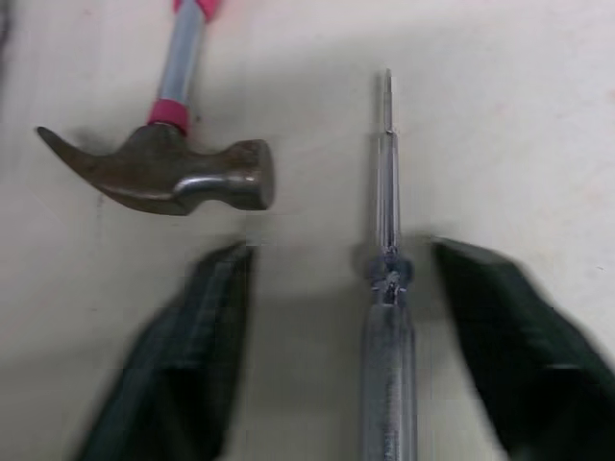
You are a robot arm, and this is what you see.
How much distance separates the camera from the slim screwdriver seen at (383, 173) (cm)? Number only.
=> 11.1
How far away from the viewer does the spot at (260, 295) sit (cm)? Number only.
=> 10.2
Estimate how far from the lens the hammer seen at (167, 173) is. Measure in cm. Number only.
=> 10.7
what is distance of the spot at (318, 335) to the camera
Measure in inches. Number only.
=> 3.8
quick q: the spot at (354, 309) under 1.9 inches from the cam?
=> Nope.
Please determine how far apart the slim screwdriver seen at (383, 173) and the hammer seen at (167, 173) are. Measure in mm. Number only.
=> 62
